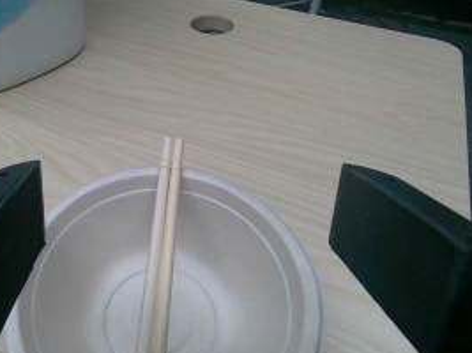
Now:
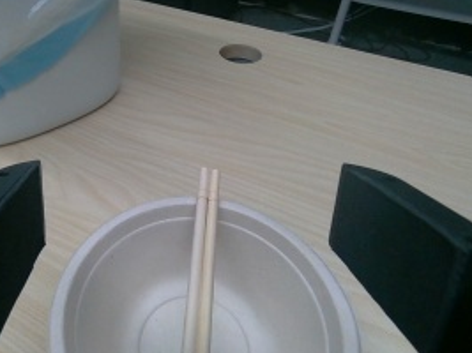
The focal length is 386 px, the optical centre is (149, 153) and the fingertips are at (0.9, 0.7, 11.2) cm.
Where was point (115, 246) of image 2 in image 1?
[76, 220]
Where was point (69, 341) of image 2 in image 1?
[26, 318]
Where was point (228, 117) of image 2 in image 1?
[198, 88]
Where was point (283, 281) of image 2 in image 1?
[248, 248]
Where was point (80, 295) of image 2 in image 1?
[38, 272]
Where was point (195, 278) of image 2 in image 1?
[154, 251]
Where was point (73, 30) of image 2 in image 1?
out of view
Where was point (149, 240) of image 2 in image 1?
[111, 213]
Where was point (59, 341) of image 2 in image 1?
[14, 318]
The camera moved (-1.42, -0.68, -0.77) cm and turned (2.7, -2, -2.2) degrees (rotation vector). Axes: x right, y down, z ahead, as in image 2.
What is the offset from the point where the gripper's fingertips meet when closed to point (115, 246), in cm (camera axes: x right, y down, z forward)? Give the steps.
Same point in image 1: (76, 220)
Lens distortion: small
Without the rotation = (76, 220) rotated by (-2.7, 2, 2.2) degrees = (86, 236)
Parallax in x = 86 - 115 = -29 px
Pixels from centre = 86 - 149 = -63 px
Depth = (focal length * move right - pixels from centre * move ahead) / parallax = (386 * (-1.42) - (-63) * (-0.77)) / (-29) = (-548.12 - 48.51) / (-29) = -596.63 / (-29) = 20.6 cm
Right of the camera = (x - centre x) * depth / focal length = (115 - 149) * 20.6 / 386 = -1.8 cm
Down from the camera = (y - centre y) * depth / focal length = (246 - 153) * 20.6 / 386 = 5.0 cm
From the fingertips = (right, down, depth) - fingertips = (-1.8, 5.0, 20.6) - (0.9, 0.7, 11.2) = (-2.7, 4.3, 9.4) cm
Between the fingers? no
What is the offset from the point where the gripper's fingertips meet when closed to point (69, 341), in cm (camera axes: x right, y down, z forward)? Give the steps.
Same point in image 1: (26, 318)
Lens distortion: small
Without the rotation = (26, 318) rotated by (-2.7, 2, 2.2) degrees = (32, 333)
Parallax in x = 32 - 69 = -37 px
Pixels from centre = 32 - 149 = -117 px
Depth = (focal length * move right - pixels from centre * move ahead) / parallax = (386 * (-1.42) - (-117) * (-0.77)) / (-37) = (-548.12 - 90.09) / (-37) = -638.21 / (-37) = 17.2 cm
Right of the camera = (x - centre x) * depth / focal length = (69 - 149) * 17.2 / 386 = -3.6 cm
Down from the camera = (y - centre y) * depth / focal length = (341 - 153) * 17.2 / 386 = 8.4 cm
From the fingertips = (right, down, depth) - fingertips = (-3.6, 8.4, 17.2) - (0.9, 0.7, 11.2) = (-4.5, 7.7, 6.0) cm
Between the fingers? no
